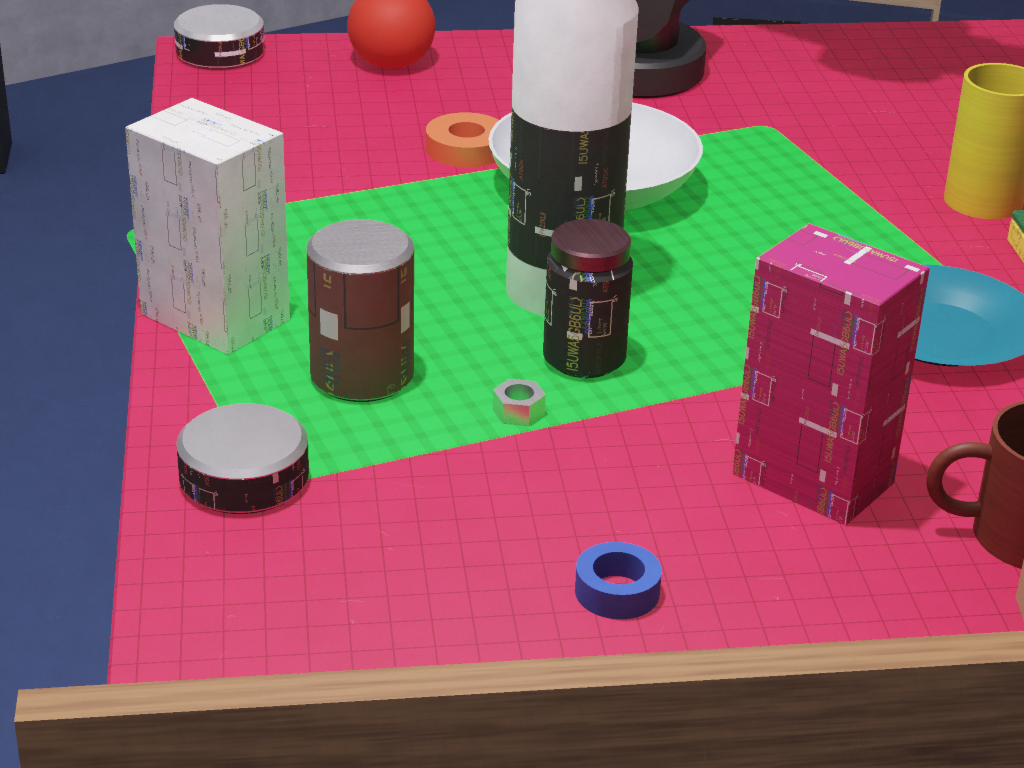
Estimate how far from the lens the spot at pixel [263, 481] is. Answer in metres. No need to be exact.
1.2 m
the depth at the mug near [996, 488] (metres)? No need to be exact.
1.2 m
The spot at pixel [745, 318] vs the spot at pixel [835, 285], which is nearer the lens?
the spot at pixel [835, 285]
